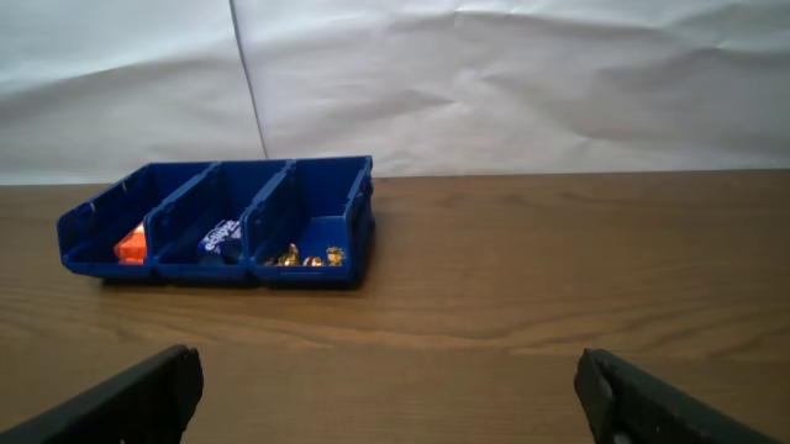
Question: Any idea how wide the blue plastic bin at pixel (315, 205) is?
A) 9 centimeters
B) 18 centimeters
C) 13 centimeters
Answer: C)

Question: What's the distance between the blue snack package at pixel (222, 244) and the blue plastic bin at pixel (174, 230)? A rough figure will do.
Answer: 5 centimeters

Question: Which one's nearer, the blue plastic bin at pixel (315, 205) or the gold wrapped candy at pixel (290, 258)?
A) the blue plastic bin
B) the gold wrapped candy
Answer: B)

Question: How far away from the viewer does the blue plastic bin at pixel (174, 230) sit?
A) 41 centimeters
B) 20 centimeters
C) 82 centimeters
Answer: A)

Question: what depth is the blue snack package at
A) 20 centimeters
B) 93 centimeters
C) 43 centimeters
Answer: C)

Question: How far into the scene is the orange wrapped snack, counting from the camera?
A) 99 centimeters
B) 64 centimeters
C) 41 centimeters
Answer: C)

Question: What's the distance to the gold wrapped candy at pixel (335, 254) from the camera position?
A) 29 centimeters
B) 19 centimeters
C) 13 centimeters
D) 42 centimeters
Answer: D)

